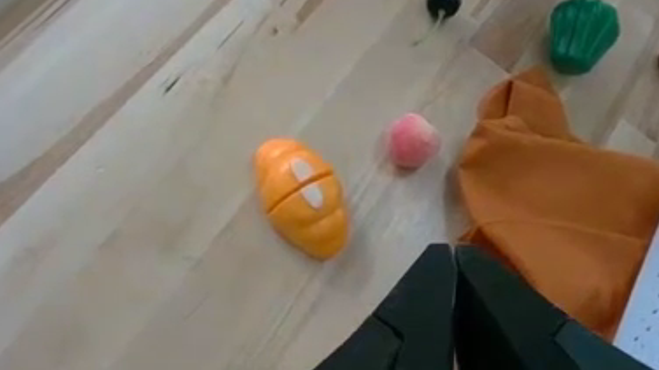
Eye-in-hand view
<question>If the pink produce is struck on the side facing toward the green pepper at pixel (584, 18), which way does it get knocked from the camera's view, right or left?
A) left B) right</question>
<answer>A</answer>
<question>After the wrist spins the camera 180 degrees about its viewing axis, where does the green pepper at pixel (584, 18) appear, right or left?
A) left B) right</question>
<answer>A</answer>
<question>Discarding the one that sits lower in the picture, which of the pink produce or the green pepper at pixel (584, 18) is kept?
A) the pink produce B) the green pepper</question>
<answer>B</answer>
